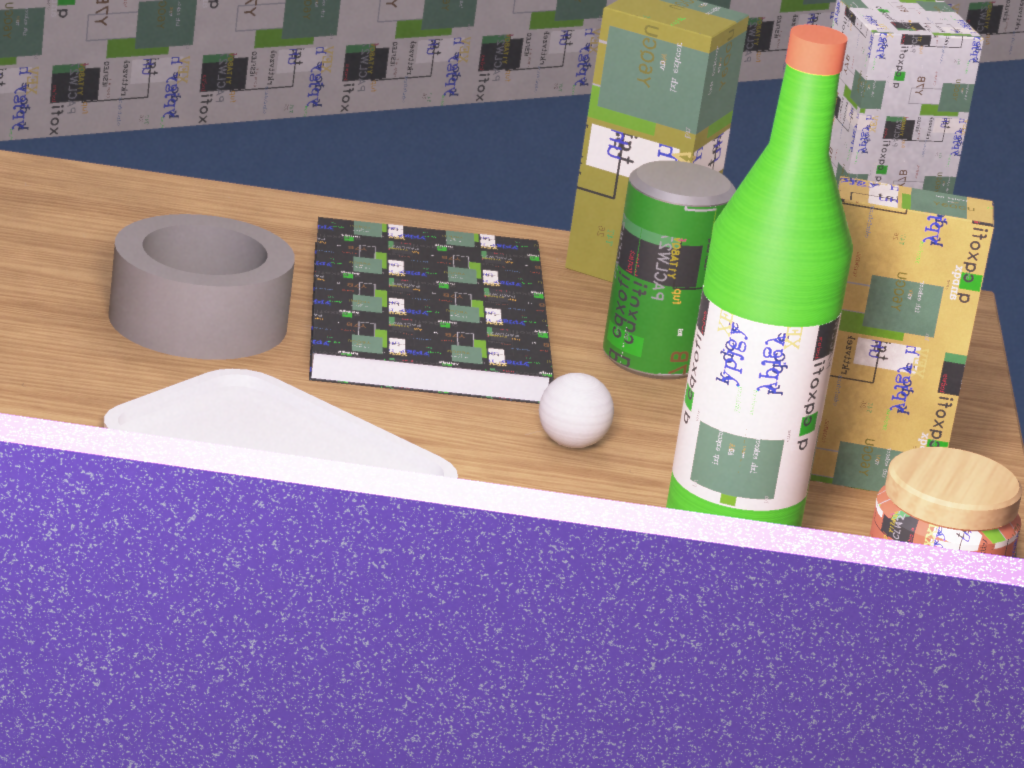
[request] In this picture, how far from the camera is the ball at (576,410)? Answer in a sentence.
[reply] The z-distance from the camera to the ball at (576,410) is 1.93 meters.
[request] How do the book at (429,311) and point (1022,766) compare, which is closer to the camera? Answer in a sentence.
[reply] Comparing the book at (429,311) and point (1022,766), the smaller distance from the camera belongs to point (1022,766).
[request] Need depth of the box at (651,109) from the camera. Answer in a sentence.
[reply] The camera sees the box at (651,109) at a depth of 2.13 meters.
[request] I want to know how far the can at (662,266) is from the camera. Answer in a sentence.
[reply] The can at (662,266) has a depth from the camera of 2.02 meters.
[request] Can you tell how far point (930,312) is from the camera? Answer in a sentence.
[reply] From the viewpoint of this photo, point (930,312) is 1.90 meters away.
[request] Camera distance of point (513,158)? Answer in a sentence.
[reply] From the look of it, point (513,158) is 5.03 meters from the camera.
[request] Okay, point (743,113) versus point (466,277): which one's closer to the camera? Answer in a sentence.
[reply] Checking point (743,113) against point (466,277), the one with less depth is point (466,277).
